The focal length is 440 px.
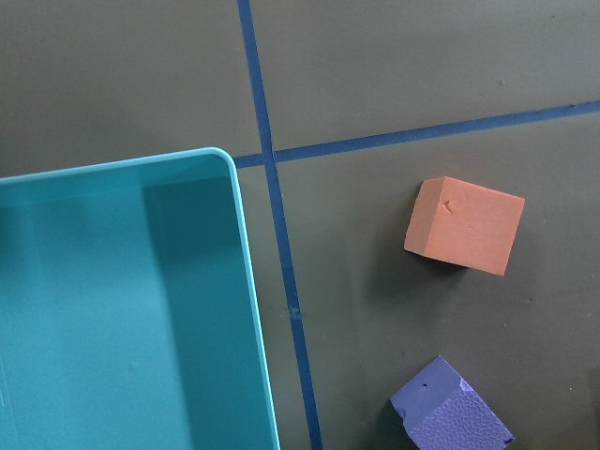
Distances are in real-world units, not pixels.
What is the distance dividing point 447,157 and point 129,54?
279 mm

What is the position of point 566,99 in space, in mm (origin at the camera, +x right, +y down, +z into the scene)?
(231, -111, 376)

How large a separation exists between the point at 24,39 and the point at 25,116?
0.203 ft

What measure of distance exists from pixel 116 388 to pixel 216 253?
143mm

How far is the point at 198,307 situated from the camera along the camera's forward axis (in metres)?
0.371

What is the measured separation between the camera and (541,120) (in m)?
0.376

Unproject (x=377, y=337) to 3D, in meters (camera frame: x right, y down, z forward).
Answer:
(0.067, 0.096, 0.381)

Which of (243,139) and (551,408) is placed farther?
(551,408)

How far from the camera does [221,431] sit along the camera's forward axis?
0.378 m

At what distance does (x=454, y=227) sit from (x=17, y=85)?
36.4cm

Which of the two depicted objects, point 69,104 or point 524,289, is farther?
point 524,289

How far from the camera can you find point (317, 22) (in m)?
0.363

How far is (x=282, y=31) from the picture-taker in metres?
0.362

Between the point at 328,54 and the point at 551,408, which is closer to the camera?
the point at 328,54

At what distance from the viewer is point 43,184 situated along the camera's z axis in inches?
11.11

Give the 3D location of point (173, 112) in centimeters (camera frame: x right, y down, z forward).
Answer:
(-10.5, -9.5, 36.1)

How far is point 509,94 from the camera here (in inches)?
14.71

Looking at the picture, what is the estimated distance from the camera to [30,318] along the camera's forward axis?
1.196 ft

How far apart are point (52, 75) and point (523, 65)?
395 mm

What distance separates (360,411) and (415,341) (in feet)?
0.257

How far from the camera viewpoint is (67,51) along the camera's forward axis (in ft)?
1.162
